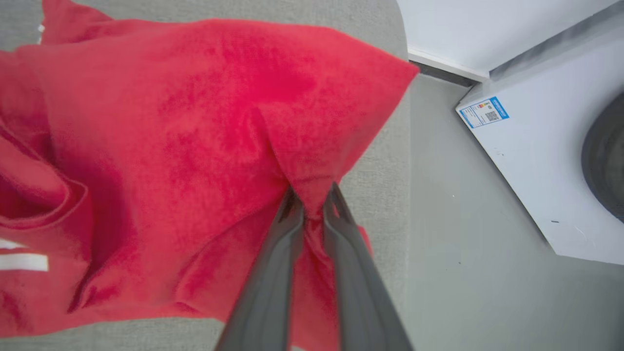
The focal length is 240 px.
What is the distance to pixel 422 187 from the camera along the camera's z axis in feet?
2.369

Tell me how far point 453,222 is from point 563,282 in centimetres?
53.6

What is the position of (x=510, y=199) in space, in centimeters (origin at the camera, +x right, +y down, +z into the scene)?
(71.3, 10.1, 82.5)

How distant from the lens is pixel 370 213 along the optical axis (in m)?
0.201

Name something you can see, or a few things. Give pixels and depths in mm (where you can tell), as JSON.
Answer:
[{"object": "garment", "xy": [194, 146]}, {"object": "white appliance", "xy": [536, 146], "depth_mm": 661}]

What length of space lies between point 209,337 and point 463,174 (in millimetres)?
856

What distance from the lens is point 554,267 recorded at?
0.820m

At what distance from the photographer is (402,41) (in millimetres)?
253

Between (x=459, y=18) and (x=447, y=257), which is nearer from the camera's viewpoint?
(x=459, y=18)

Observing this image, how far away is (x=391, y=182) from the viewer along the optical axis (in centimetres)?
21.3

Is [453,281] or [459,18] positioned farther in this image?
[453,281]

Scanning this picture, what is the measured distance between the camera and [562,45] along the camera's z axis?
511 mm

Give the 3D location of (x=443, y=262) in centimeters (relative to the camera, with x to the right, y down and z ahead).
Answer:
(39.9, 27.2, 69.9)

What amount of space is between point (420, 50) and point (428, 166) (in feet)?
1.098

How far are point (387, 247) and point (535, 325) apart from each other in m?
0.972

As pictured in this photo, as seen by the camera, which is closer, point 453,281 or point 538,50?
point 538,50

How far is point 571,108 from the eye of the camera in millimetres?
541

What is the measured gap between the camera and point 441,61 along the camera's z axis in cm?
65.5
